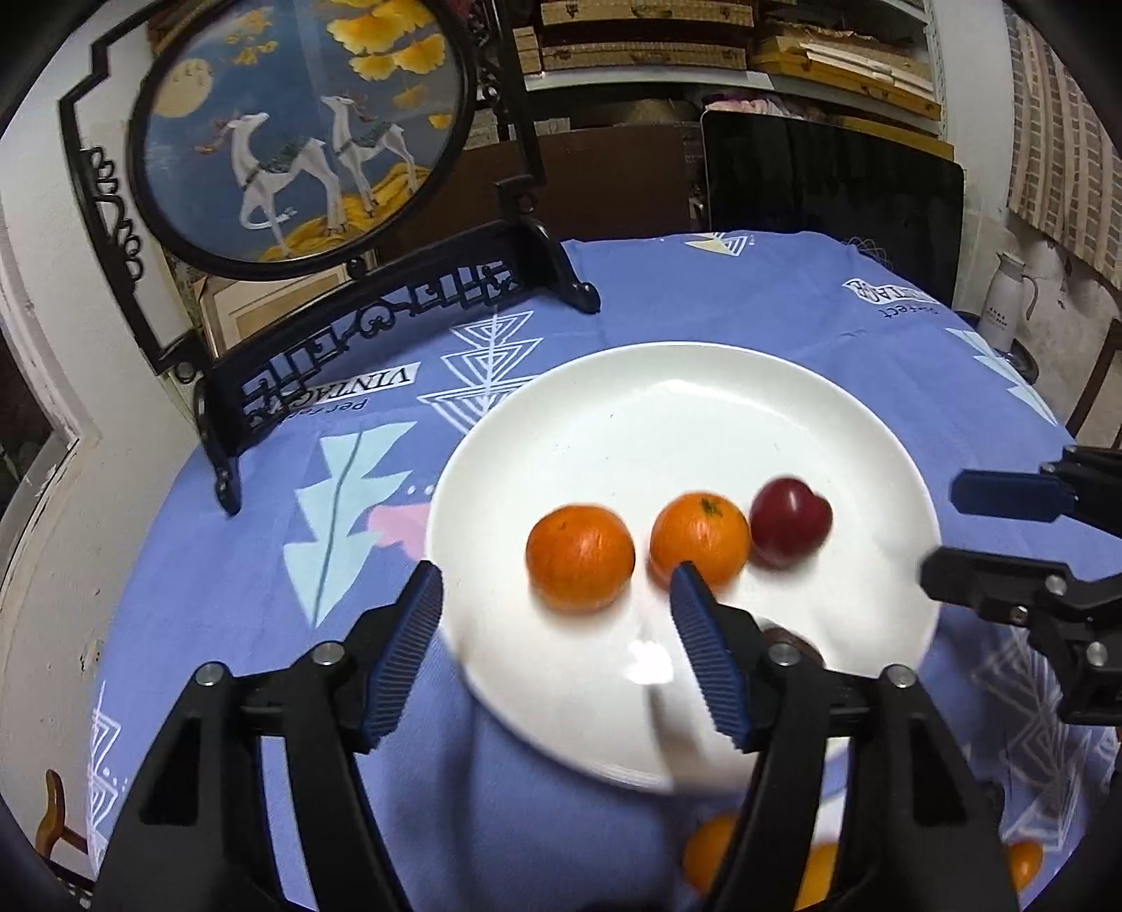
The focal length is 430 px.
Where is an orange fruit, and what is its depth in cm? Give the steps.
Position in the image: (578, 549)
Edges: (531, 583), (629, 534)
Size in pixels = √((629 − 531)² + (583 − 534)²) = 110 px
True size ≈ 4.4 cm
Distance from the camera = focal length × true size ÷ size in pixels = 430 × 4.4 ÷ 110 = 17.2 cm
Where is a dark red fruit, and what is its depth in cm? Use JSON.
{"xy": [789, 520], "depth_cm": 16.3}
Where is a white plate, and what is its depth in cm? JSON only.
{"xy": [629, 428], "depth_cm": 26.2}
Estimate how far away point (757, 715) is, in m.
0.060
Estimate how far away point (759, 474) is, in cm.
22.4
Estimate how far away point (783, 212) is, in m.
0.860
